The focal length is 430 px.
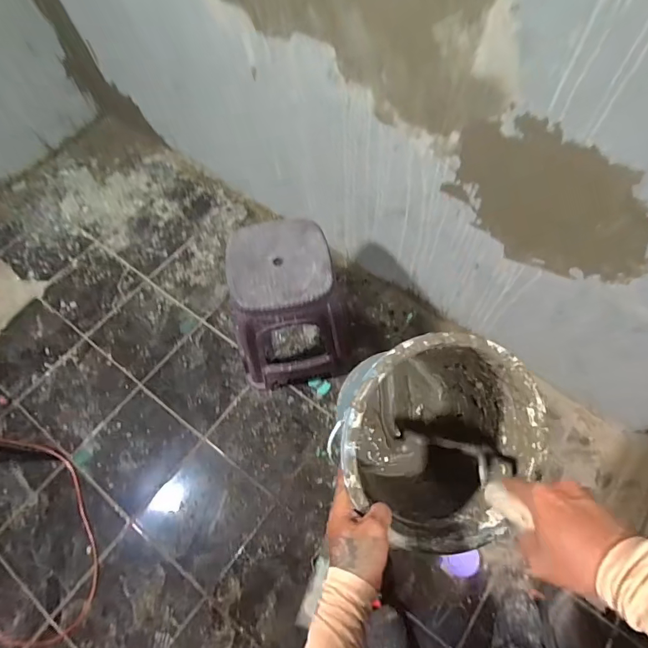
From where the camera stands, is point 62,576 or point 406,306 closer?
point 62,576

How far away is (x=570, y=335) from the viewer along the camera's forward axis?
4.381 ft

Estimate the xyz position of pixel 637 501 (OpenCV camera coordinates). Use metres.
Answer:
(0.831, 0.472, 1.141)

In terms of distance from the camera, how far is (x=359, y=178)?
1285 mm

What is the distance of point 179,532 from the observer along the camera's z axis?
4.245 feet

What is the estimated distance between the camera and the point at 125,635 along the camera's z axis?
1.179 m

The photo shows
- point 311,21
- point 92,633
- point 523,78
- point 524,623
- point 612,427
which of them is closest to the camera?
point 523,78

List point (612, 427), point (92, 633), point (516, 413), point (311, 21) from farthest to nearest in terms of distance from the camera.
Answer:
1. point (612, 427)
2. point (92, 633)
3. point (311, 21)
4. point (516, 413)

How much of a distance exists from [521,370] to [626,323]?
2.418 feet

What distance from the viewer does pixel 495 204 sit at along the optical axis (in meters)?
1.019

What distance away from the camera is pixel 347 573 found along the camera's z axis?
1.391 ft

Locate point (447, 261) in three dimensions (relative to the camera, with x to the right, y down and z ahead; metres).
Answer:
(0.375, -0.191, 1.301)

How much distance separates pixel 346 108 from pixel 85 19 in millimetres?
1267

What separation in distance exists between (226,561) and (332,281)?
0.862 metres

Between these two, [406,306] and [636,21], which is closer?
[636,21]

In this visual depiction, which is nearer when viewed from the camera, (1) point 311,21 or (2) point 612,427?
(1) point 311,21

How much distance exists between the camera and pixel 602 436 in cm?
134.9

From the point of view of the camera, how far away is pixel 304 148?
1.351m

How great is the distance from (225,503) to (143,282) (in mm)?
899

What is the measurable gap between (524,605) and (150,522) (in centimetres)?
107.4

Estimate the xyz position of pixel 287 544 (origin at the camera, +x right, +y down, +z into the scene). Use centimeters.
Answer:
(-10.9, 65.1, 126.9)

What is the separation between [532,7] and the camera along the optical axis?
675 mm

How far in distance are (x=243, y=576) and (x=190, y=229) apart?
1300 millimetres
